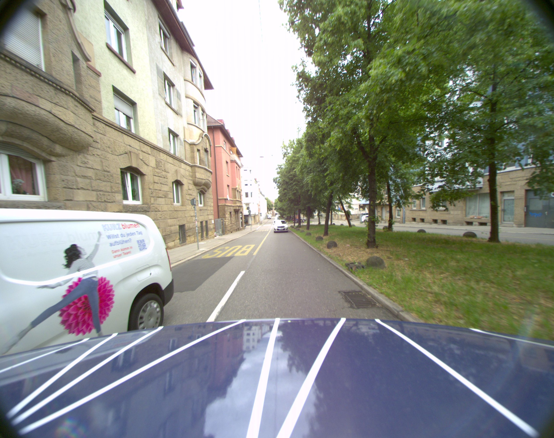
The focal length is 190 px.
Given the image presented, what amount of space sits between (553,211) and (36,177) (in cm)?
2656

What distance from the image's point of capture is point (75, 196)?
20.5ft

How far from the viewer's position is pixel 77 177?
635cm

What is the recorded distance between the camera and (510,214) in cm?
1564

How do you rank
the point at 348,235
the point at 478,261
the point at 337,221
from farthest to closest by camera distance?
the point at 337,221, the point at 348,235, the point at 478,261

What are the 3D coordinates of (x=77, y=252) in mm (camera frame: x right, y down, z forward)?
(-2009, 316, 1953)

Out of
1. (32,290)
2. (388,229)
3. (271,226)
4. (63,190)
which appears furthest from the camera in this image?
(271,226)

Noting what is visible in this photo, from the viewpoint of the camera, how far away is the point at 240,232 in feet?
93.2

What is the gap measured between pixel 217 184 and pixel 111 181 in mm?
17045

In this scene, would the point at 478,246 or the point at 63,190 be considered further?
the point at 478,246

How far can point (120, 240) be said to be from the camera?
2.52m

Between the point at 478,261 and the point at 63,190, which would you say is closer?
the point at 478,261

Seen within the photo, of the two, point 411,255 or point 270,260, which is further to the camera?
point 270,260

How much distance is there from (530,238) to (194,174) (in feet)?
69.0

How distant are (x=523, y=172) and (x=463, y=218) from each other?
1574 centimetres

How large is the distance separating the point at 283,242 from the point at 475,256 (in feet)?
34.0

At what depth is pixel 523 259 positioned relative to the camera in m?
5.18

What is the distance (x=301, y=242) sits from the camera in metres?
14.1

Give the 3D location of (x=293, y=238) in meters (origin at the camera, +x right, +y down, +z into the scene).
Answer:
(1.29, 1.51, 16.51)

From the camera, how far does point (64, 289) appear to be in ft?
5.76

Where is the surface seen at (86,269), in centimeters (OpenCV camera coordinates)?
(-195, 49, 199)

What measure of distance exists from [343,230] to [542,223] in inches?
525

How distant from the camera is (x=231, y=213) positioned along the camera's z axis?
91.7ft
